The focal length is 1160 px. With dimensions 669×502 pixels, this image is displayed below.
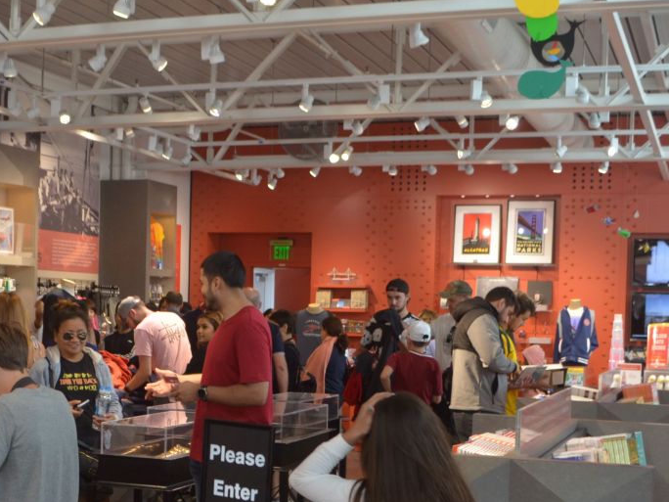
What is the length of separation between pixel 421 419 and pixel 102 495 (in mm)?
3279

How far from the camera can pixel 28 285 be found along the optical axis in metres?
13.3

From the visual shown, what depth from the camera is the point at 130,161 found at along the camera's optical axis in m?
17.4

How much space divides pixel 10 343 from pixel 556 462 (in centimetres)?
182

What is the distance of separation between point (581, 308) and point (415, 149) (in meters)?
3.86

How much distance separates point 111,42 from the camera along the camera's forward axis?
8706mm

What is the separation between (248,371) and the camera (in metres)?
5.03

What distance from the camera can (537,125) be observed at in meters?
15.0

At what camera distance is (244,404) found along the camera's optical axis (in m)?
5.04

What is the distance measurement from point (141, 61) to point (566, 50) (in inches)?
247

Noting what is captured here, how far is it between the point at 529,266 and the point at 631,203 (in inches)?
67.4

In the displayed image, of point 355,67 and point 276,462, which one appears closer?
point 276,462

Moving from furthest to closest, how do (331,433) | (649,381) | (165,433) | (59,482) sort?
(649,381) → (331,433) → (165,433) → (59,482)

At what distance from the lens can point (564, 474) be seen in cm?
386

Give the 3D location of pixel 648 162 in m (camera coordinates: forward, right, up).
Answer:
(17.82, 4.59, 1.26)

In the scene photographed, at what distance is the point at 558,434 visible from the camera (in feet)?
17.3

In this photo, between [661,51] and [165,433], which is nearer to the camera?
[165,433]

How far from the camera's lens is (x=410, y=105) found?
12.1 metres

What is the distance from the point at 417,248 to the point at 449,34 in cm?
869

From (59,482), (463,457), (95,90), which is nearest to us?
(59,482)

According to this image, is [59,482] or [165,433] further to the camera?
[165,433]

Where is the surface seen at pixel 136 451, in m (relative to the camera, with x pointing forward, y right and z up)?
(5.59, -0.97, -0.98)

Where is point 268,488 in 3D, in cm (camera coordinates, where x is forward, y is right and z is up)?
(439, -25, -91)
